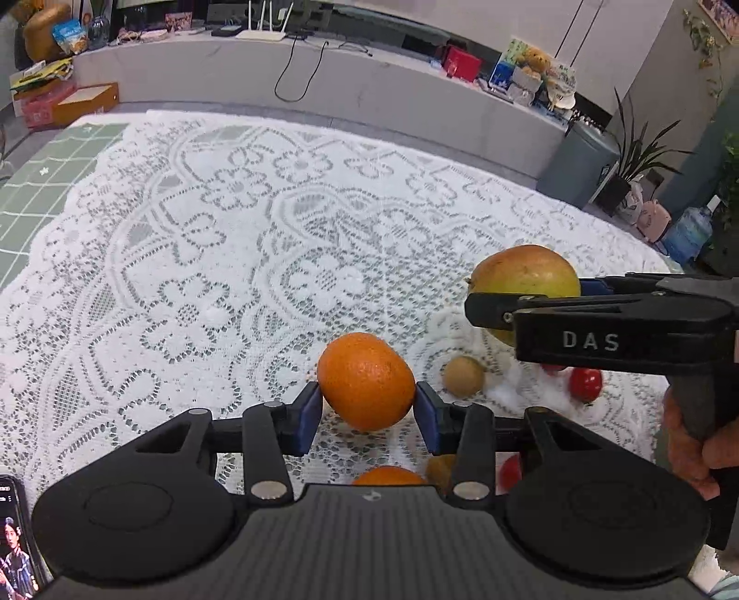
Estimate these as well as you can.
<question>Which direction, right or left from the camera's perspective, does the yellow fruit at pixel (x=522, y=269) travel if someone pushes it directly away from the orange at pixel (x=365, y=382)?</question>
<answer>right</answer>
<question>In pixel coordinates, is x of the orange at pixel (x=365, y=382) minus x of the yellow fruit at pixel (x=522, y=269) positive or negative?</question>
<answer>negative</answer>
